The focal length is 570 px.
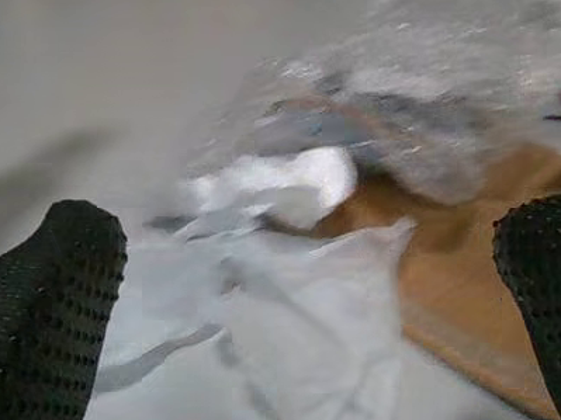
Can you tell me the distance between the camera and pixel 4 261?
75 mm

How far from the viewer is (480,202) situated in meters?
0.24

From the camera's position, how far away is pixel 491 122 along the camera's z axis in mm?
236

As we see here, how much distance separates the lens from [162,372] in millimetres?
191

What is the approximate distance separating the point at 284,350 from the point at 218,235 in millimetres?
55

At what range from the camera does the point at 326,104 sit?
244 millimetres

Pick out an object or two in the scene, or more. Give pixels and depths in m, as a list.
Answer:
- tissue (305, 311): 0.192 m

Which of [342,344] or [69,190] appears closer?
[342,344]

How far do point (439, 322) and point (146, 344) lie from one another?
99 mm

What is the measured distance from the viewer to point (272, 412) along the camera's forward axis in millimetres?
175

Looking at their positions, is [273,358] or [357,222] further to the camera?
[357,222]

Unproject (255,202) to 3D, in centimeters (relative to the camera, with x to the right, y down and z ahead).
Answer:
(-1.0, -0.3, 22.3)

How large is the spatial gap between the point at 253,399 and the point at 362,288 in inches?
2.01

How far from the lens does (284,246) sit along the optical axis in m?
0.21

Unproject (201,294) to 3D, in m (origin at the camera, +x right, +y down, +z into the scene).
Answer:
(-0.028, 0.030, 0.205)

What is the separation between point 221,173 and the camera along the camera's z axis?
236 mm

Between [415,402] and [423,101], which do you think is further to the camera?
[423,101]

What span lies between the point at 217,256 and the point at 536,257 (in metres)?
0.14
